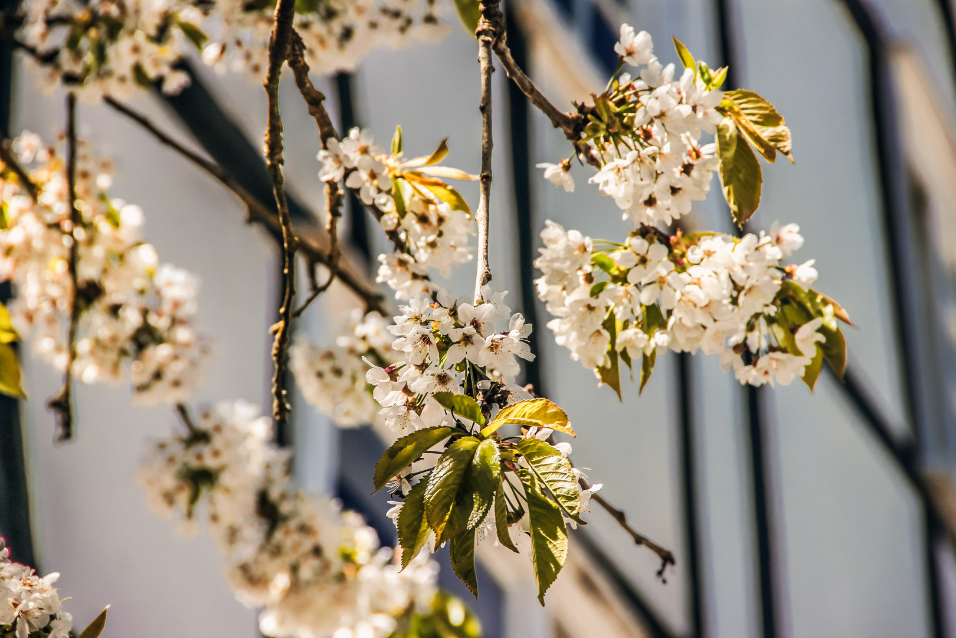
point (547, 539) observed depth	38.3 centimeters
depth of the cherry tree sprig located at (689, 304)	49.0 centimeters
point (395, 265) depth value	56.1 centimeters
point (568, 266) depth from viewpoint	51.5 centimeters
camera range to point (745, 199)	49.2 centimeters
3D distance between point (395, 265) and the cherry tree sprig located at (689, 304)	16.8 centimeters
